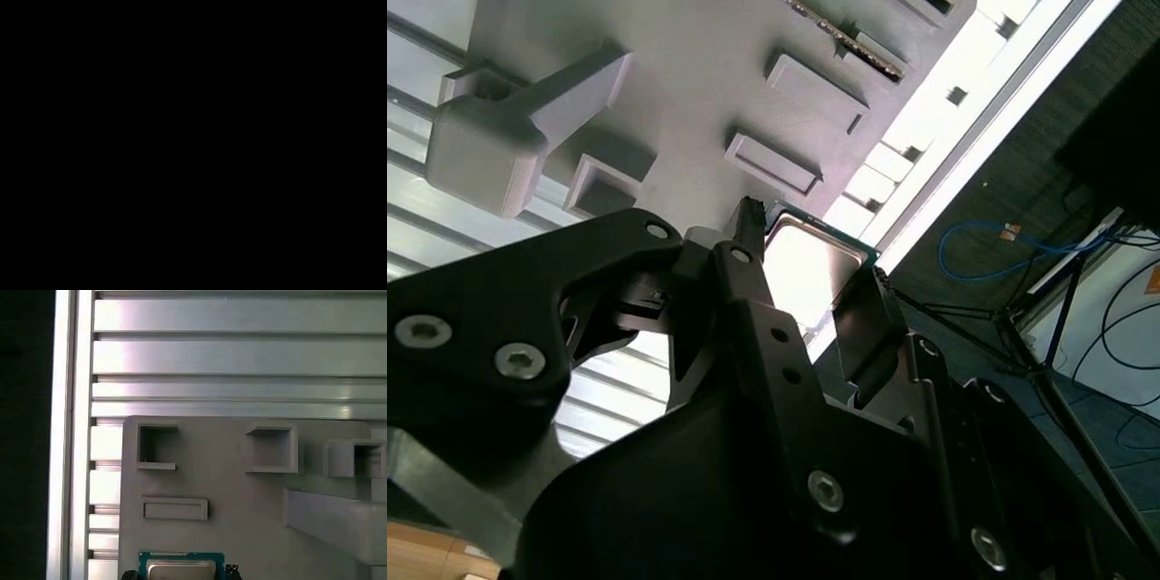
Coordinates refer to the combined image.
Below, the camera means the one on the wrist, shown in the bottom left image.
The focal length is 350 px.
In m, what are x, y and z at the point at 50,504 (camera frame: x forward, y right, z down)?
(0.301, -0.129, 0.062)

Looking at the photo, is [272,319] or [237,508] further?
[272,319]

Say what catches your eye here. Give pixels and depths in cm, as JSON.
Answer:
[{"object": "slatted aluminium table", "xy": [266, 355], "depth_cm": 32.8}]

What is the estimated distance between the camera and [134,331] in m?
0.323

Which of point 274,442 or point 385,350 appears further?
point 385,350

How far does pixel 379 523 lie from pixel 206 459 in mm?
160

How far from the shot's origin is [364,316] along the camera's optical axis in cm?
33.6

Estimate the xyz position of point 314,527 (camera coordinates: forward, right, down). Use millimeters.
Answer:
(248, 84, 65)

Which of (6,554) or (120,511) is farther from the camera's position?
(6,554)

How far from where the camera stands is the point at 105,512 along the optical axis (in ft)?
1.014

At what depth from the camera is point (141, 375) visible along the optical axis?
0.321 m

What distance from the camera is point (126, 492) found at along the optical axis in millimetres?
303

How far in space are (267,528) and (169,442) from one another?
0.114 m

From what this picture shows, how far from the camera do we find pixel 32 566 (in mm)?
1098

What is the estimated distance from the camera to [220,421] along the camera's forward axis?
31.4 cm

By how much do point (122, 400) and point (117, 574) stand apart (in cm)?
15.8

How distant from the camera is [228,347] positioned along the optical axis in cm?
32.7

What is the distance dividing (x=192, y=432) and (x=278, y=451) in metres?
0.076
